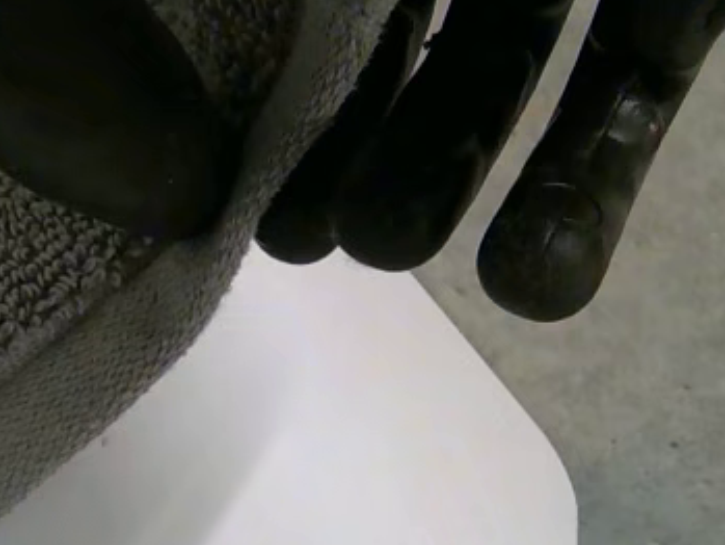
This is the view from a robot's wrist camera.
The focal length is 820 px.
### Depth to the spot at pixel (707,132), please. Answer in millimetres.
507 mm

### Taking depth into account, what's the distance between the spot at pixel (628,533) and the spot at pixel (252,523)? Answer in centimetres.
40.9 cm

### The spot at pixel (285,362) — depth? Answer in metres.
0.367 m

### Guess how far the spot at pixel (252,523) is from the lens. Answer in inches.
11.1 in

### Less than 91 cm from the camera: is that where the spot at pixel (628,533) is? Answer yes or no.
yes

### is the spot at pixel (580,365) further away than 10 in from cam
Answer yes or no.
yes

